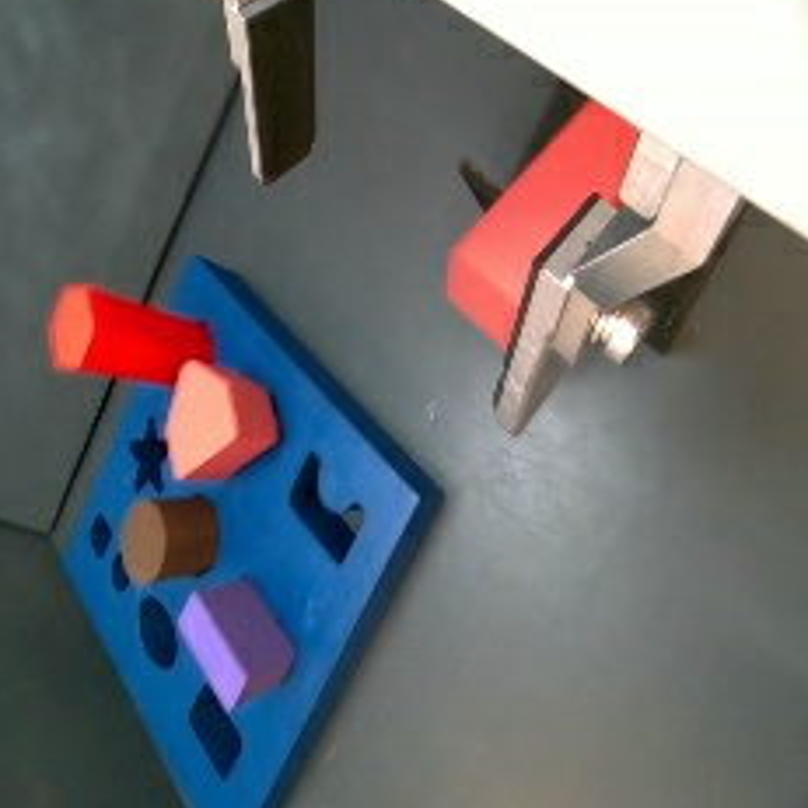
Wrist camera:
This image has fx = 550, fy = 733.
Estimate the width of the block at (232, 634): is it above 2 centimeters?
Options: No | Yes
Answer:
Yes
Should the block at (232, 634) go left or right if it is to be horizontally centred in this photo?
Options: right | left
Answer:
right
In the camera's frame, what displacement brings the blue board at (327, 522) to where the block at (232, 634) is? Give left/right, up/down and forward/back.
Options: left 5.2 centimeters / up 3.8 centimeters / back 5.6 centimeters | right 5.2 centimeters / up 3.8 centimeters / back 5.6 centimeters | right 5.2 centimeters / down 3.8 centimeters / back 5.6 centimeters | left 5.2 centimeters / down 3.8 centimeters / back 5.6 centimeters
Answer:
left 5.2 centimeters / down 3.8 centimeters / back 5.6 centimeters
